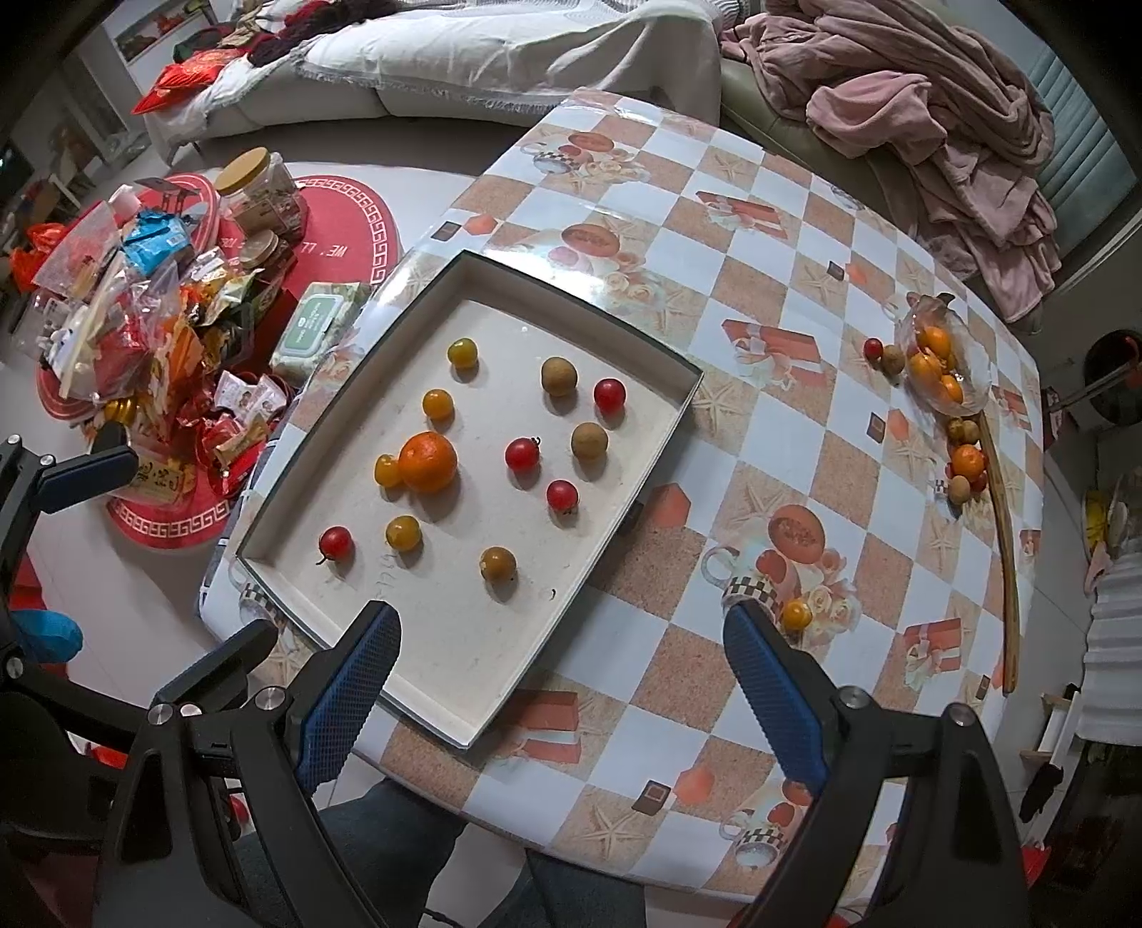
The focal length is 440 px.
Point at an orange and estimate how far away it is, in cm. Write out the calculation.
Pixel: (426, 462)
Opposite edges: (406, 483), (449, 441)
Size in the image = √((449 - 406)² + (483 - 441)²) = 60 px
Actual size ≈ 3.8 cm
Depth = focal length · actual size / size in the image = 440 · 3.8 / 60 = 27.9 cm
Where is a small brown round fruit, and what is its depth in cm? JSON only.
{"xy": [589, 440], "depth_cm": 28.0}
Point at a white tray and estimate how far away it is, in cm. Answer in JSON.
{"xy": [470, 642], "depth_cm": 26.8}
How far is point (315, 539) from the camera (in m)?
0.281
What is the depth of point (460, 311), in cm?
32.6
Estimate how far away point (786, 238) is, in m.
0.356
